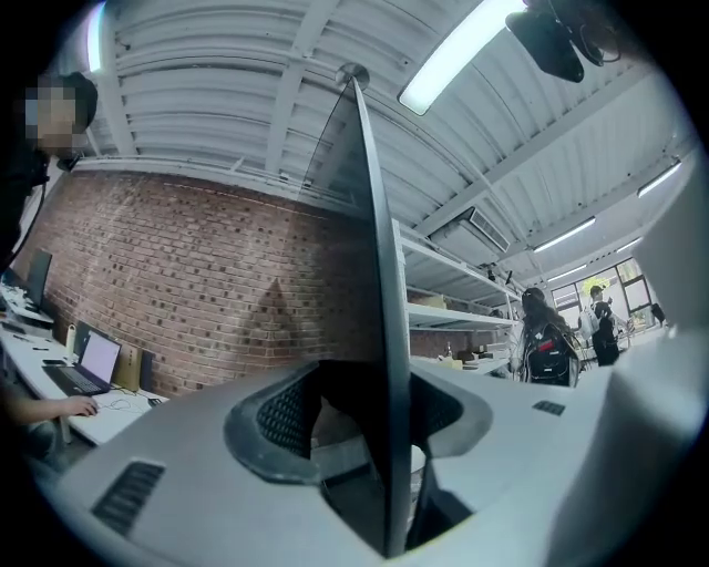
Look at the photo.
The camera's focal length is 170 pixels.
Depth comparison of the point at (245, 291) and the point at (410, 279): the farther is the point at (410, 279).
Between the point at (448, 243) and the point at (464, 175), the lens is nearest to the point at (464, 175).
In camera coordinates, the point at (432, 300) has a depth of 4.1 ft.
